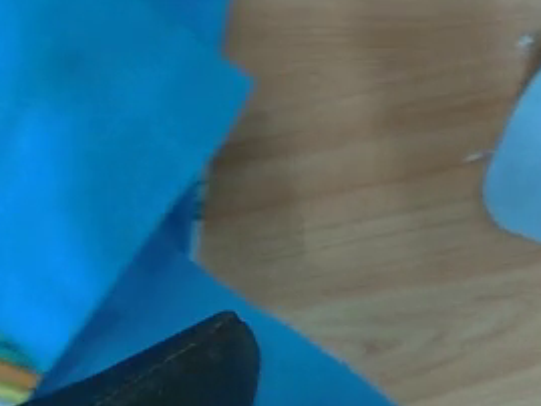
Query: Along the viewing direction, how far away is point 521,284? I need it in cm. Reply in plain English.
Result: Looks like 18.6 centimetres.
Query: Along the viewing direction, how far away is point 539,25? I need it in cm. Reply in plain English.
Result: Looks like 16.9 centimetres.
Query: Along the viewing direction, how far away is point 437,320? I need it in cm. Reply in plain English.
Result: Looks like 19.1 centimetres.
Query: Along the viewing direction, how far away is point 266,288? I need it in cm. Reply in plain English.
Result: Looks like 19.2 centimetres.
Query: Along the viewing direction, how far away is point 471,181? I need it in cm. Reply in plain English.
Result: Looks like 18.0 centimetres.
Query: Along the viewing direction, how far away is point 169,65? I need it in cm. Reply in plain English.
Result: Looks like 15.6 centimetres.
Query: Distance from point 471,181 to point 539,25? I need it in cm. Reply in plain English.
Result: Approximately 3.6 centimetres.
